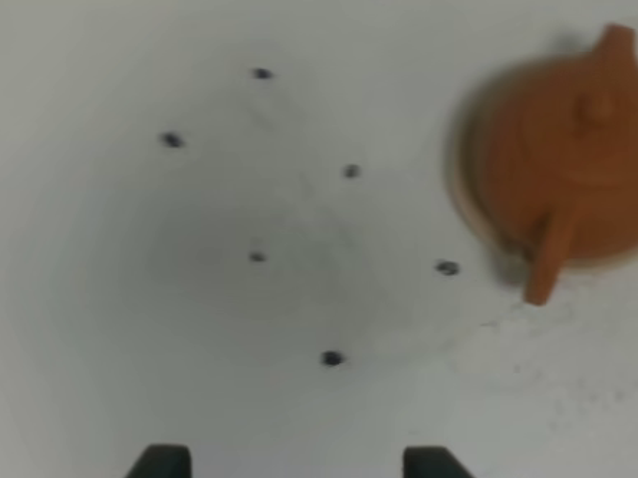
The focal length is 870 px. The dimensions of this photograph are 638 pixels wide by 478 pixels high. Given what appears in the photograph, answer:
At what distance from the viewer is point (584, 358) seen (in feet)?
1.26

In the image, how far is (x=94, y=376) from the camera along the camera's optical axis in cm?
39.3

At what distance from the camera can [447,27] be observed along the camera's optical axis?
0.44 m

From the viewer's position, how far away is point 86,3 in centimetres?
45.8

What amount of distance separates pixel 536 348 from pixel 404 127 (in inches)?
4.71

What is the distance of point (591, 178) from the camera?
347mm

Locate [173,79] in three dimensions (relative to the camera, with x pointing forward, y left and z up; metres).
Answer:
(0.439, 0.074, 0.080)

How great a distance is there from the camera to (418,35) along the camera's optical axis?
17.21 inches

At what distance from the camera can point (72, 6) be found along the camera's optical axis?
0.46 meters

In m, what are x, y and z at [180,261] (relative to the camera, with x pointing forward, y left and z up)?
(0.408, 0.065, -0.011)

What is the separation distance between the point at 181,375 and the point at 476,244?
14.6cm

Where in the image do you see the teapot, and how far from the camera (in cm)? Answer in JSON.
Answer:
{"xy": [579, 165], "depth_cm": 34.8}

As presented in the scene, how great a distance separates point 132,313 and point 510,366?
17.1 centimetres

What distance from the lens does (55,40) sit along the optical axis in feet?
1.48

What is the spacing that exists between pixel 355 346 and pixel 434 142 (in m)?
0.10
